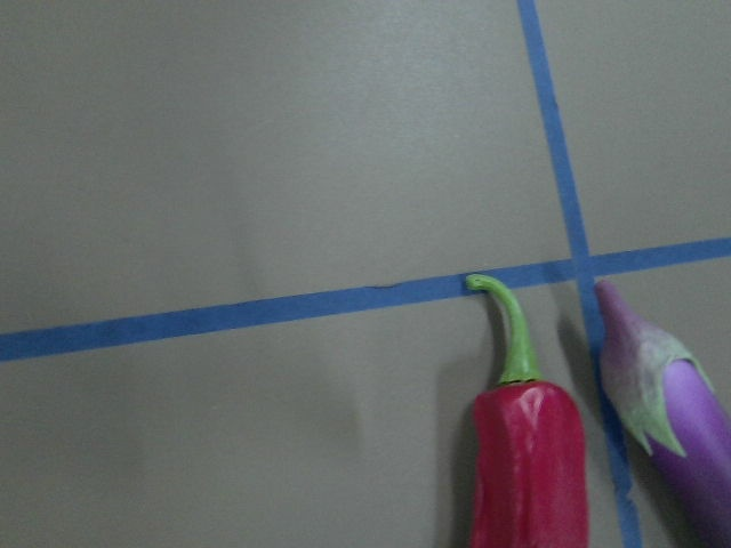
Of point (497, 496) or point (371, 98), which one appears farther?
point (371, 98)

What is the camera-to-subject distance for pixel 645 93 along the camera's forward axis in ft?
0.836

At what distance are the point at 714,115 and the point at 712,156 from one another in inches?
0.86

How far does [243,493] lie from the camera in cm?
19.3

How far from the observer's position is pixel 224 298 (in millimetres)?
203

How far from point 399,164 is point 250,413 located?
0.116 metres

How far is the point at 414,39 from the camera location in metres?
0.234

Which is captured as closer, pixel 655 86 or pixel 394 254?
pixel 394 254

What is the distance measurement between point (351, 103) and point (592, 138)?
0.372 ft

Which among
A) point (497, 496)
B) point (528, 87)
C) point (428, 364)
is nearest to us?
point (497, 496)

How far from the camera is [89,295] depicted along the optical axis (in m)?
0.194

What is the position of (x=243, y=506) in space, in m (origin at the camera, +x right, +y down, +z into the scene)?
(-0.044, 0.083, 0.192)

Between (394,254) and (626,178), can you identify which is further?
(626,178)

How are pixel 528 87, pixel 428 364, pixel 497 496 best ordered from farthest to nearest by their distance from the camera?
pixel 528 87, pixel 428 364, pixel 497 496

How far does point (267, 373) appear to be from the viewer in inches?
7.96

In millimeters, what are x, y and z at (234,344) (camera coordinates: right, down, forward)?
(-50, 26, 201)

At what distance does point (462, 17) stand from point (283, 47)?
83mm

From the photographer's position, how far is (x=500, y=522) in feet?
0.629

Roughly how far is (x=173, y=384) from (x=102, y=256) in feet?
0.177

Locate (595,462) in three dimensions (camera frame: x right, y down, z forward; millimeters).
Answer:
(98, 79, 225)

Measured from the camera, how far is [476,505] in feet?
0.668

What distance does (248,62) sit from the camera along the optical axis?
21.7 centimetres

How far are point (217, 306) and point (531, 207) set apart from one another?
140 millimetres
